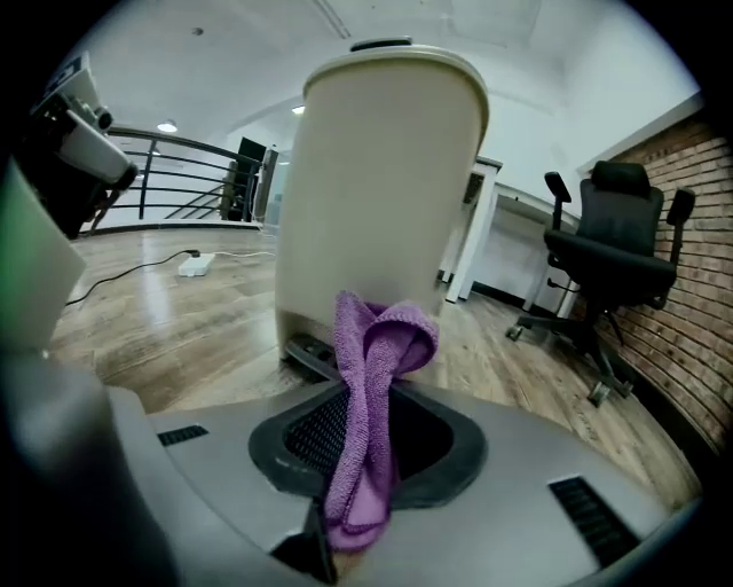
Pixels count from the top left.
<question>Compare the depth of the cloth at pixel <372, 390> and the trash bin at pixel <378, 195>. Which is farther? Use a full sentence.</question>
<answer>Checking the cloth at pixel <372, 390> against the trash bin at pixel <378, 195>, the farther from the camera turns out to be the trash bin.</answer>
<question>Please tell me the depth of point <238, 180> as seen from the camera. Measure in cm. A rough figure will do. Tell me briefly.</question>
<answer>The range from the camera to point <238, 180> is 214 centimetres.</answer>
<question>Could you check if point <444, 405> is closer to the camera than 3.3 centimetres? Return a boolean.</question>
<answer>False</answer>
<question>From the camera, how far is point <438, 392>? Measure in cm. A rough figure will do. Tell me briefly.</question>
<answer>The camera sees point <438, 392> at a depth of 8 centimetres.</answer>
